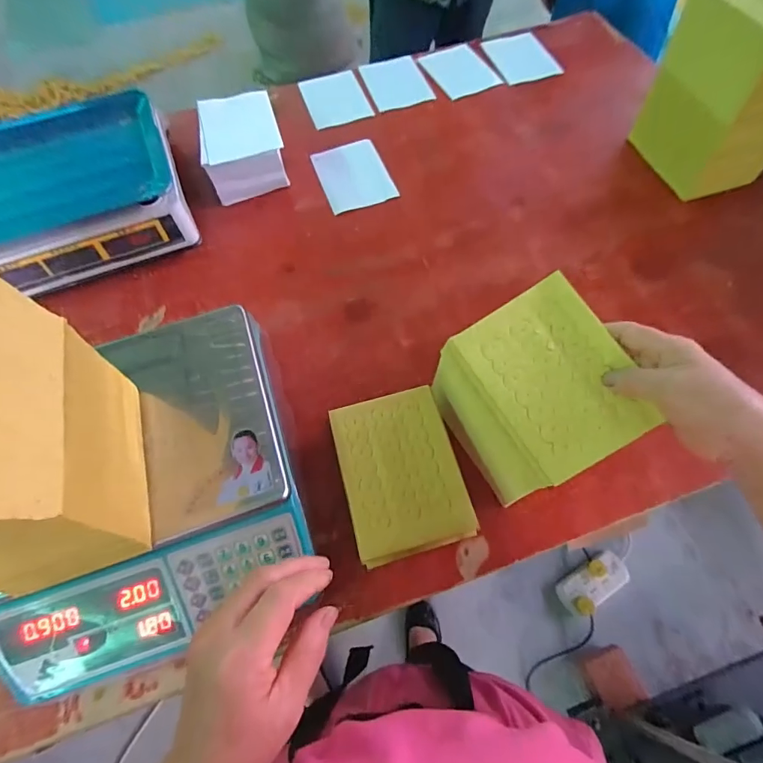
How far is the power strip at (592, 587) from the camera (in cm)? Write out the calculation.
Opposite edges: (564, 607), (624, 562)
Real span ≈ 21.7 cm
Span in the image = √((624 − 564)² + (607 − 562)²) = 75 px
Focal length ≈ 420 px
Depth = focal length × real span / span in the image = 420 × 21.7 / 75 = 121.5 cm
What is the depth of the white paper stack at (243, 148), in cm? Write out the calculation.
Opposite edges: (232, 96), (249, 199)
Real span ≈ 16.8 cm
Span in the image = √((249 − 232)² + (199 − 96)²) = 104 px
Depth = focal length × real span / span in the image = 420 × 16.8 / 104 = 67.8 cm
